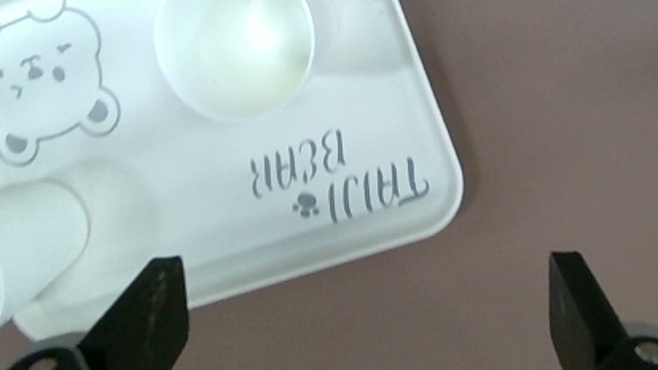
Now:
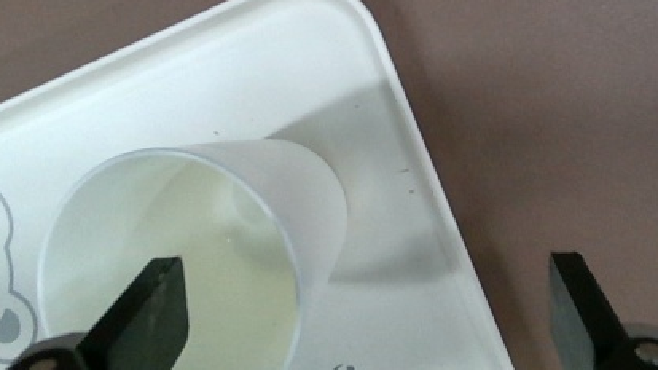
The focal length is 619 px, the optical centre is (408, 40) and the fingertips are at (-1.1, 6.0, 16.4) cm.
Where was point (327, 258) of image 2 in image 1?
[324, 58]
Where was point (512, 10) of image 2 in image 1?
out of view
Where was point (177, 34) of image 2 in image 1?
out of view
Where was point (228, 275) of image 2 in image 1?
[255, 65]
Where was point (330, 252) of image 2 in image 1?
[326, 55]
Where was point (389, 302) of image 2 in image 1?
[365, 87]
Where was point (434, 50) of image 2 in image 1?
out of view
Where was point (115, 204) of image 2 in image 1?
[192, 3]
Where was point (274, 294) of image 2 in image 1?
[288, 77]
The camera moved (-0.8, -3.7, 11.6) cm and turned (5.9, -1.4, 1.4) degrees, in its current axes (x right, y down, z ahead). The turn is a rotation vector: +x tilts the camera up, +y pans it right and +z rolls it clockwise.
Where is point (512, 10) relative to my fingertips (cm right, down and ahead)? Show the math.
Same point in image 1: out of view, so can't triangulate
Depth ≈ 23.1 cm
Right of the camera = (x − centre x) × depth / focal length = (512 − 408) × 23.1 / 619 = 3.9 cm
Down from the camera = (y − centre y) × depth / focal length = (10 − 40) × 23.1 / 619 = -1.1 cm
From the fingertips = (right, down, depth) − fingertips = (3.9, -1.1, 23.1) − (-1.1, 6.0, 16.4) = (5.0, -7.1, 6.7) cm
Between the fingers? no
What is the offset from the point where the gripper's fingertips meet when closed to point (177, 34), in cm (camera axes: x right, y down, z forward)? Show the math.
Same point in image 1: out of view, so can't triangulate
Depth ≈ 24.7 cm
Right of the camera = (x − centre x) × depth / focal length = (177 − 408) × 24.7 / 619 = -9.2 cm
Down from the camera = (y − centre y) × depth / focal length = (34 − 40) × 24.7 / 619 = -0.2 cm
From the fingertips = (right, down, depth) − fingertips = (-9.2, -0.2, 24.7) − (-1.1, 6.0, 16.4) = (-8.1, -6.2, 8.3) cm
Between the fingers? no
